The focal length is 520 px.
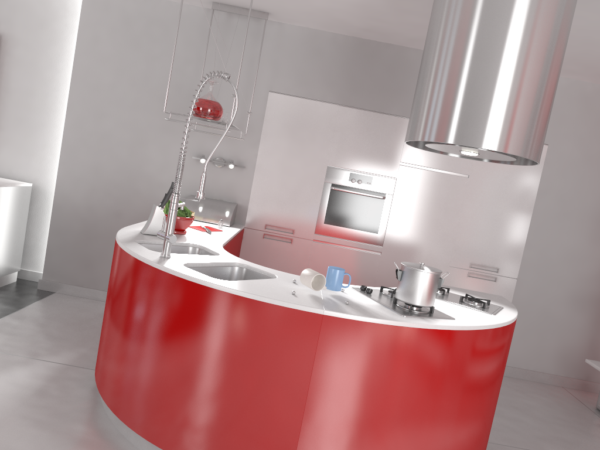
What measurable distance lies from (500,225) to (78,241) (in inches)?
143

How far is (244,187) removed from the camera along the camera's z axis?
4433 millimetres

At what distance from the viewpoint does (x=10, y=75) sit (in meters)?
4.56

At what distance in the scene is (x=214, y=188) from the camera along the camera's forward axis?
443 centimetres

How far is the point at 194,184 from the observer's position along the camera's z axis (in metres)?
4.43

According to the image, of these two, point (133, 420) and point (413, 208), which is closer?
point (133, 420)

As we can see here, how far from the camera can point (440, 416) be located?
2.30 metres

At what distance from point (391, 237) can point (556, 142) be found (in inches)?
63.0

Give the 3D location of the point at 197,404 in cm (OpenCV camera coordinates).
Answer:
(-43, 76, 221)

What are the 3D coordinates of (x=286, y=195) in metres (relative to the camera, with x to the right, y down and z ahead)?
(-0.11, -0.25, 4.44)

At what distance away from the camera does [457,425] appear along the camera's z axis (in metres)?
2.38

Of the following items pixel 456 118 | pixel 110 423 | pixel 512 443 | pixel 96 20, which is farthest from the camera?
pixel 96 20

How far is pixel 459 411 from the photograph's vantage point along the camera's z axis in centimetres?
236

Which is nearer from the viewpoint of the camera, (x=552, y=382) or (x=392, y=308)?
(x=392, y=308)

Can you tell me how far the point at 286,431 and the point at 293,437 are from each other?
1.5 inches

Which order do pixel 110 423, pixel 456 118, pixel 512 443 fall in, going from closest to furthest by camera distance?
pixel 456 118 → pixel 110 423 → pixel 512 443

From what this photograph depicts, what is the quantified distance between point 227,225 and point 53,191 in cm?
174

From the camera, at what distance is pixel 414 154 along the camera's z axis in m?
4.40

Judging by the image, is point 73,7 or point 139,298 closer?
point 139,298

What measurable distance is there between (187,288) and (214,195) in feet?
7.51

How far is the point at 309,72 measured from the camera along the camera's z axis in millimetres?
4339

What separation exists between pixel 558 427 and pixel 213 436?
8.74 feet

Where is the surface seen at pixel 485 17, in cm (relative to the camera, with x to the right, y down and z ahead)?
(80, -90, 224)
